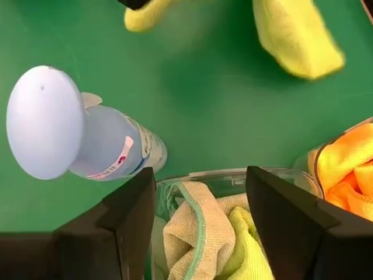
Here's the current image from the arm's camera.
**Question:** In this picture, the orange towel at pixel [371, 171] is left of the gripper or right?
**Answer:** right

